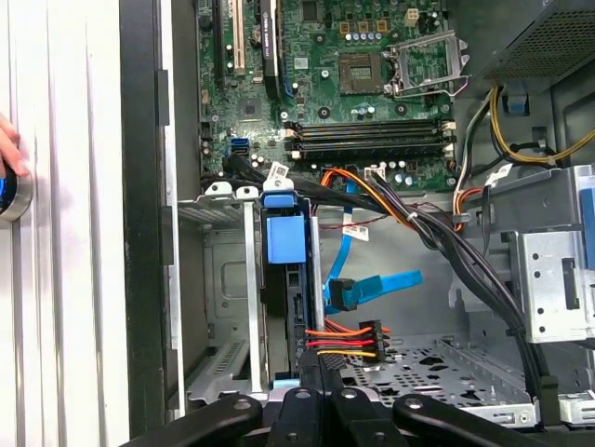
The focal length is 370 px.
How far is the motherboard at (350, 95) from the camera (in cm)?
35.7
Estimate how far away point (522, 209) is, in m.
0.26
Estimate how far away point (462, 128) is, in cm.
36.5
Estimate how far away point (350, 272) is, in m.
0.37
